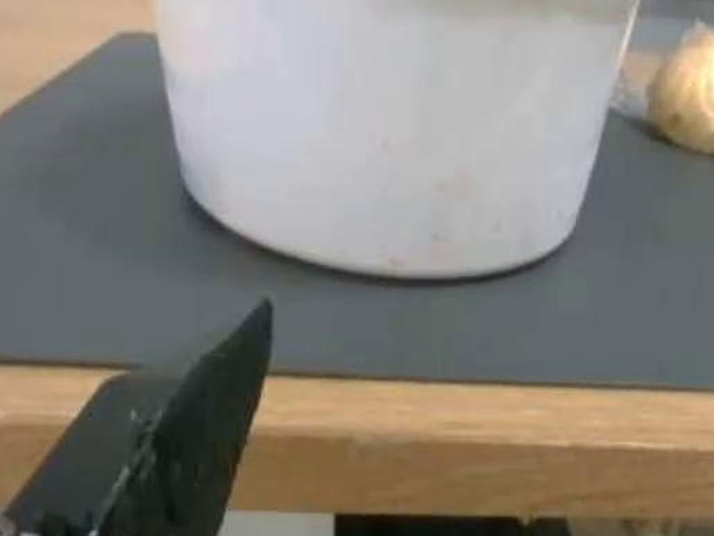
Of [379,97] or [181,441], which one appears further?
[379,97]

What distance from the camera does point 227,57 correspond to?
258 mm

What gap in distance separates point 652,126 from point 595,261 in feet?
0.847

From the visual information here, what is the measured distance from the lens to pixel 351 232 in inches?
10.70

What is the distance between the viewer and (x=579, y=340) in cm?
25.9

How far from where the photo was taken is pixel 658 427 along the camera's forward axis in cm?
22.7

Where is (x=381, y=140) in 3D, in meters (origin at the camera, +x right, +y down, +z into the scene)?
(0.010, -0.035, 0.254)

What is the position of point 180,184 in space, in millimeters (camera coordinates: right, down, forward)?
(-83, -29, 347)

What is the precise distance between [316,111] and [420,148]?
3.9 centimetres

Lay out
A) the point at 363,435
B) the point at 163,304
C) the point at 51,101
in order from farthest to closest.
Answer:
the point at 51,101 → the point at 163,304 → the point at 363,435

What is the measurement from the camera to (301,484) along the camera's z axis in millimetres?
219

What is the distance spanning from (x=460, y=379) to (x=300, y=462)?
6.0 centimetres

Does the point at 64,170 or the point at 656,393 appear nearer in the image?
the point at 656,393

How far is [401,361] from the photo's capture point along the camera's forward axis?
24.4 cm

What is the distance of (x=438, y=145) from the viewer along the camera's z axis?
0.256 m

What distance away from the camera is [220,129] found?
0.275 m

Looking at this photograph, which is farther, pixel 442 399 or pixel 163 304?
pixel 163 304

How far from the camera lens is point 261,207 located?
0.915 feet

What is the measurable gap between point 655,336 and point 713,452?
5.2 centimetres

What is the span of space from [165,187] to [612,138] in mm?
314

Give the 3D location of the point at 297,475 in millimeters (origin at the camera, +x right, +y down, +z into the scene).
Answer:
(-18, 50, 218)

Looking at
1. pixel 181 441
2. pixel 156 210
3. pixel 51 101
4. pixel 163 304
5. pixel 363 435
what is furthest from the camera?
pixel 51 101

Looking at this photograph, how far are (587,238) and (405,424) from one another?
0.160 metres
